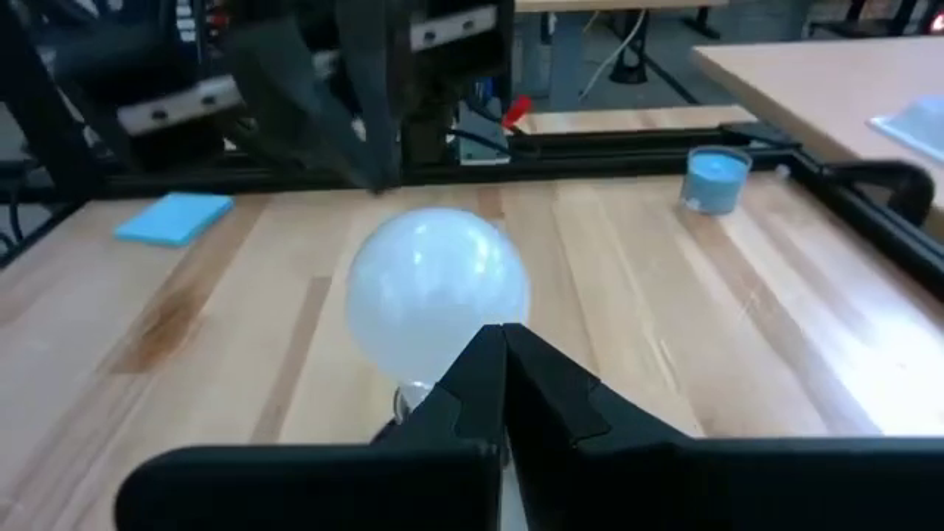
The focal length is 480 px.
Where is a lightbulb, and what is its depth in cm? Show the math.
Location: (437, 278)
Edge pixels: (359, 344), (503, 235)
Size in the image = sqrt((503 - 359)^2 + (344 - 235)^2) = 181 px
True size: about 5.4 cm
Depth = focal length * true size / size in the image = 480 * 5.4 / 181 = 14.3 cm
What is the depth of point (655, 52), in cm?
335.2
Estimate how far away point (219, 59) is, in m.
0.197
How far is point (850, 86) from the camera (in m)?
0.641
